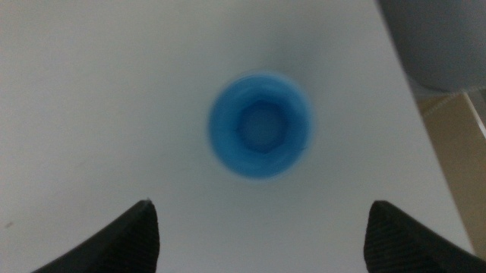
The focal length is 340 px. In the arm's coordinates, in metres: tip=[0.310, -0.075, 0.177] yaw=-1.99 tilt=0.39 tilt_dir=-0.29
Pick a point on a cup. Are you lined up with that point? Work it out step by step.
Cup: at (260, 126)
Going straight down, the gripper lands at: (260, 182)
Offset right in the picture ~ 0.000 m
Offset up in the picture ~ 0.050 m
Picture right, in the arm's axes = (cos(yaw), sin(yaw)) = (cos(-1.99), sin(-1.99)) = (-0.407, -0.913)
Picture up, in the arm's axes = (-sin(yaw), cos(yaw)) = (0.913, -0.407)
Move = offset right * picture right + offset up * picture up = 0.000 * (-0.407, -0.913) + 0.050 * (0.913, -0.407) = (0.046, -0.020) m
Target = tip + move = (0.310, -0.075) + (0.046, -0.020) = (0.356, -0.095) m
Distance to move = sqrt(0.046**2 + (-0.020)**2) = 0.050 m
Lined up (within 0.02 m)? 0.050 >= 0.02, so no
